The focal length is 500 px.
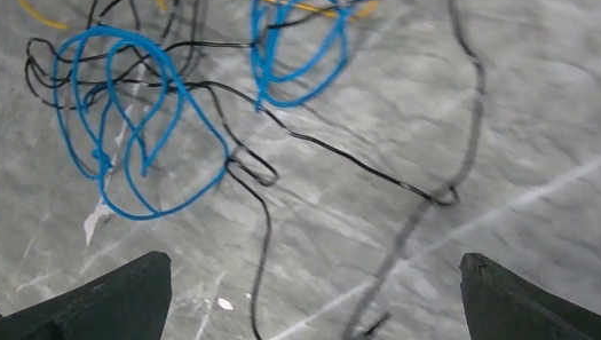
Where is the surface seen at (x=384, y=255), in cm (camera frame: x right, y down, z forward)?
(3.3, 3.4, 19.1)

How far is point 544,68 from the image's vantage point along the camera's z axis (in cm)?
15.1

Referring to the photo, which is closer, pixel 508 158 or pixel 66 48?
pixel 508 158

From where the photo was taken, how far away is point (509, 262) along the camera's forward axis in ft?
0.553

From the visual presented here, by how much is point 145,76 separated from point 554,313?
19.1 centimetres

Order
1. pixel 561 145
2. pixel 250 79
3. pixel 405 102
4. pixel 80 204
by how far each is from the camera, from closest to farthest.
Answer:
pixel 561 145 < pixel 405 102 < pixel 250 79 < pixel 80 204

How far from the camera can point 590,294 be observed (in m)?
0.158

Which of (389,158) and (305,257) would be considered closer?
(389,158)

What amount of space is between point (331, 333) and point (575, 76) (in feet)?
0.450

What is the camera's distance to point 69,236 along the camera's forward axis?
0.911 feet

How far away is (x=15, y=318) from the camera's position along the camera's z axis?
9.6cm

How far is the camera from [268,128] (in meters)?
0.203

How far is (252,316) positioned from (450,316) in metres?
0.093

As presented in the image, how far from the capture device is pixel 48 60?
253mm

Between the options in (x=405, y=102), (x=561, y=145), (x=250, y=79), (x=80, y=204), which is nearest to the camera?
(x=561, y=145)

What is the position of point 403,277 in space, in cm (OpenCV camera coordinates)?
(4.0, 4.2, 18.9)

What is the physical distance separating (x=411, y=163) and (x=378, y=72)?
0.034m

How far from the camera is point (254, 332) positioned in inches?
9.09

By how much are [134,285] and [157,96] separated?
4.81 inches

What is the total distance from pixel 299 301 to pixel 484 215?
0.089 meters

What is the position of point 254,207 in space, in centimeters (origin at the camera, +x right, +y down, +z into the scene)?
(-1.9, 1.6, 21.5)

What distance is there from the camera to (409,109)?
0.571 feet

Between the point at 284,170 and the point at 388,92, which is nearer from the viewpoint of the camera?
the point at 388,92
